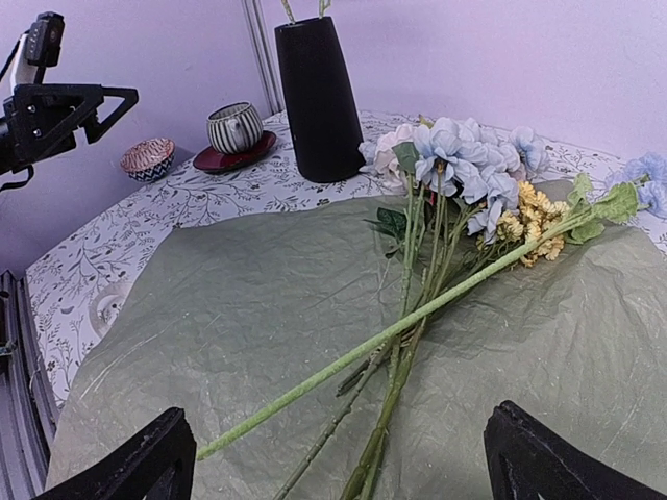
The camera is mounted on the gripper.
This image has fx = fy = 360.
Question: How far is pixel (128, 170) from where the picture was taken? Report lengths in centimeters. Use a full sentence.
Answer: Looking through the camera, pixel (128, 170) is about 58.9 centimeters away.

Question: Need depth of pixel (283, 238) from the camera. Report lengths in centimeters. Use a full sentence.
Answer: Looking through the camera, pixel (283, 238) is about 38.2 centimeters away.

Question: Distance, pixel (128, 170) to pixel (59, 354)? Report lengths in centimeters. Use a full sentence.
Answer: Measured in 3D, the distance from pixel (128, 170) to pixel (59, 354) is 40.8 centimeters.

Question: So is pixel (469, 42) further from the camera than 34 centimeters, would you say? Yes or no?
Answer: Yes.

